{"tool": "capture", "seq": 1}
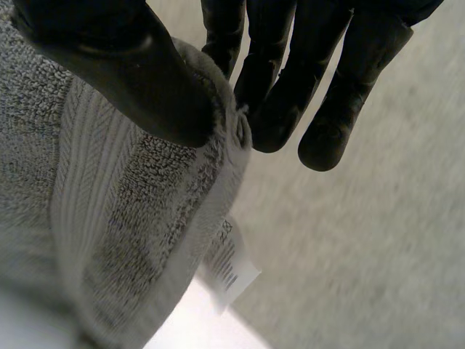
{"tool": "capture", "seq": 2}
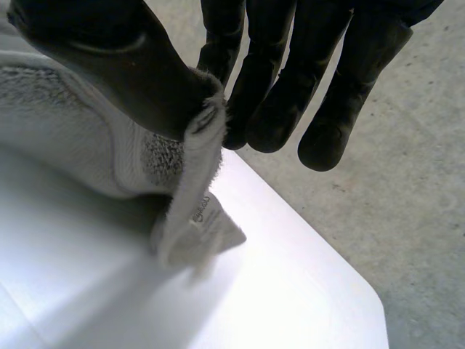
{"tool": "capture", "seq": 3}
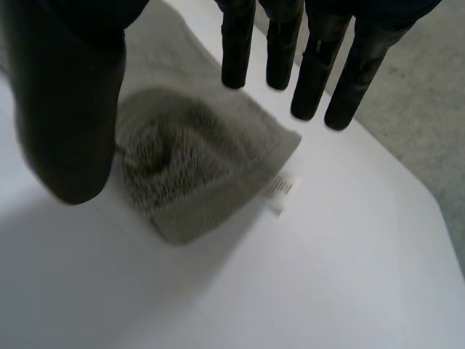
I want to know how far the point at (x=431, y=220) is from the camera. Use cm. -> 47.4 centimetres
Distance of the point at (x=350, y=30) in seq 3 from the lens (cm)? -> 52.0 centimetres
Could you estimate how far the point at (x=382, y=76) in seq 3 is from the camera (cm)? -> 52.8 centimetres
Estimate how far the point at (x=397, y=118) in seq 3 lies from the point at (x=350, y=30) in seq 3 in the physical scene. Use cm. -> 18.9 centimetres
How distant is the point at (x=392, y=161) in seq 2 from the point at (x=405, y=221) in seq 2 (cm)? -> 12.6 centimetres
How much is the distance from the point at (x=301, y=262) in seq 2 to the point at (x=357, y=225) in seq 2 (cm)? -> 17.7 centimetres
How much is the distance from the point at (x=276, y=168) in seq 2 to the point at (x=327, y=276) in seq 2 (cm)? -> 25.4 centimetres
